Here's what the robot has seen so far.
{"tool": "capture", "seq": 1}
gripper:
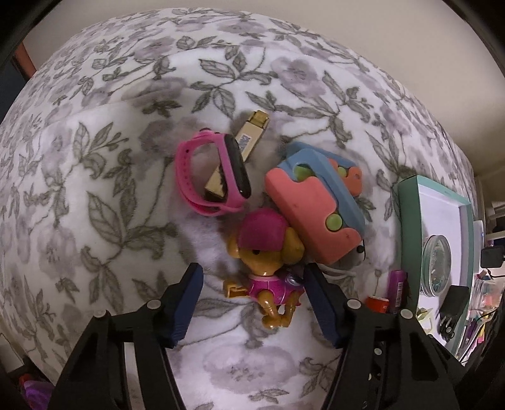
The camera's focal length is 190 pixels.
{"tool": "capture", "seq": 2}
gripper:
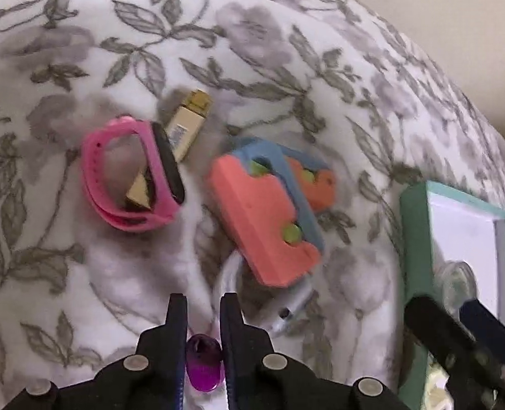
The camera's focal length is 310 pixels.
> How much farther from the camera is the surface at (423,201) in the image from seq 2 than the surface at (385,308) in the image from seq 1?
3.8 inches
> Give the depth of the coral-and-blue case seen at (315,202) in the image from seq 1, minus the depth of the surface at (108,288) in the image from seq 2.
-1.4 inches
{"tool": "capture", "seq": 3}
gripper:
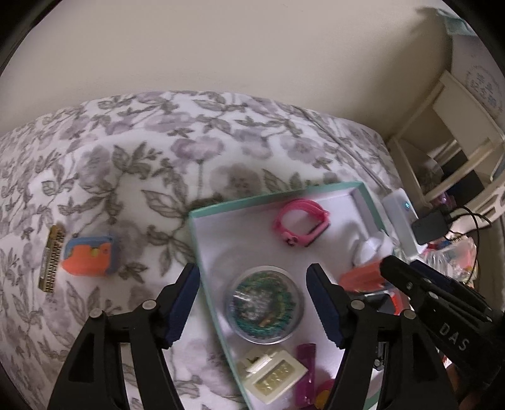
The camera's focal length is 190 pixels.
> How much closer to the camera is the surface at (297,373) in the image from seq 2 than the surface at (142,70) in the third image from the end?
3.2 inches
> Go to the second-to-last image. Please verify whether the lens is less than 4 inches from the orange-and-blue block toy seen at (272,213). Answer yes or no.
no
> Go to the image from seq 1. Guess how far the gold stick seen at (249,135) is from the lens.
5.3 inches
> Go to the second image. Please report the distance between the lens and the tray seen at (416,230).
9.0 inches
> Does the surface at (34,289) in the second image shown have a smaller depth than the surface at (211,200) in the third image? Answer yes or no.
yes
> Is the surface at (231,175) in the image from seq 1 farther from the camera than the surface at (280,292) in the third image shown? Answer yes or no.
no
